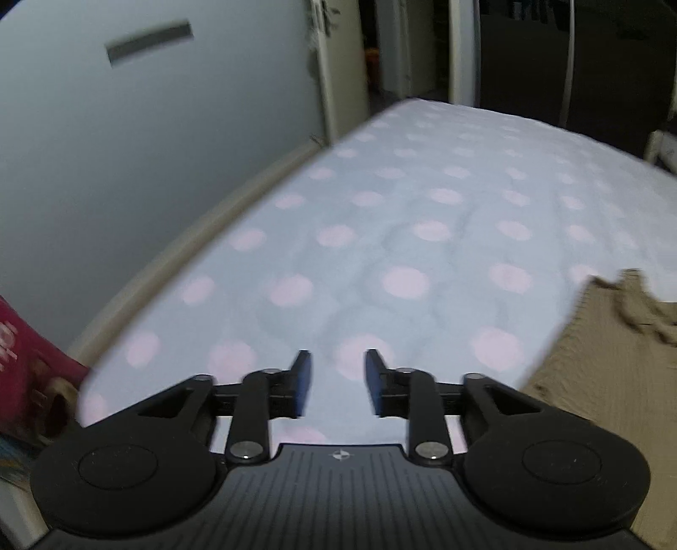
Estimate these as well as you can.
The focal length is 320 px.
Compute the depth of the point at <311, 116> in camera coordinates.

171.1 centimeters

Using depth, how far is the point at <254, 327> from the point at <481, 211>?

51.0 centimeters

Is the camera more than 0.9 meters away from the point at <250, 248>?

no

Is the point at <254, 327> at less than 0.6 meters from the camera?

yes

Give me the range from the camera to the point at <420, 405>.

7.8 centimeters

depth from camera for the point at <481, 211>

62.4 centimeters

